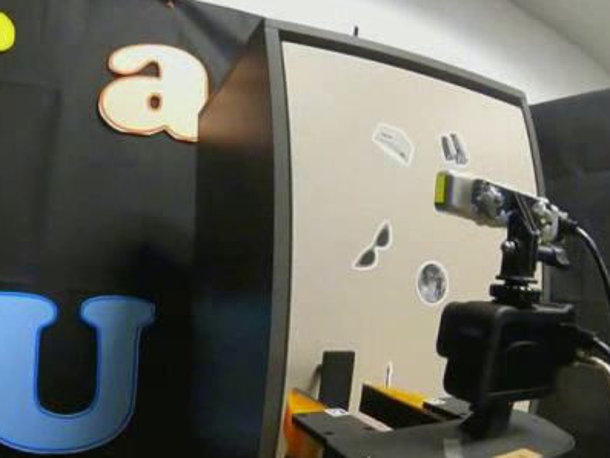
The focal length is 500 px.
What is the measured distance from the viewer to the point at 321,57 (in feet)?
1.66

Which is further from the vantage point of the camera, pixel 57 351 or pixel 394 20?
pixel 394 20

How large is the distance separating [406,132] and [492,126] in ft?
0.48

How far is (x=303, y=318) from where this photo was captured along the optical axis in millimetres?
440

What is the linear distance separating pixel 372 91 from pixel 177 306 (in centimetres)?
53.4

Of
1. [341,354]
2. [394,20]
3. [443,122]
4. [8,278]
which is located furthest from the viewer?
[394,20]

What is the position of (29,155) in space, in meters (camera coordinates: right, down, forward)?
(-0.445, -0.151, 0.719)

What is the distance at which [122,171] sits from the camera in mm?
813

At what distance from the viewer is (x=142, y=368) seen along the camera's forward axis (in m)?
0.77

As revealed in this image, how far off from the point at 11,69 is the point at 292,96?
0.57m

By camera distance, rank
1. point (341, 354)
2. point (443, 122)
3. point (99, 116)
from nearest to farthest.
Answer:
1. point (341, 354)
2. point (443, 122)
3. point (99, 116)

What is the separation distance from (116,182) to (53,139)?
0.462 feet

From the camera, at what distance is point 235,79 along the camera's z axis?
589 millimetres

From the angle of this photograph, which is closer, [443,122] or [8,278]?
[443,122]

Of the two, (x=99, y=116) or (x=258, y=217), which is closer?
(x=258, y=217)

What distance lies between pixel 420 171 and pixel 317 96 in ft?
0.45

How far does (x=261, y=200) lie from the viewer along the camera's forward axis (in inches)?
19.03

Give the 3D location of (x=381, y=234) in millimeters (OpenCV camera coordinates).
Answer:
(77, 5, 487)

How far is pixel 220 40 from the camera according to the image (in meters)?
1.00

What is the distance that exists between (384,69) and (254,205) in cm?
23.4

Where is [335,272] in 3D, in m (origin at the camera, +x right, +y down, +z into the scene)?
(0.030, 0.045, 0.460)

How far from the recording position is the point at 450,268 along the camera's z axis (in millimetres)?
517

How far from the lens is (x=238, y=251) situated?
1.764ft
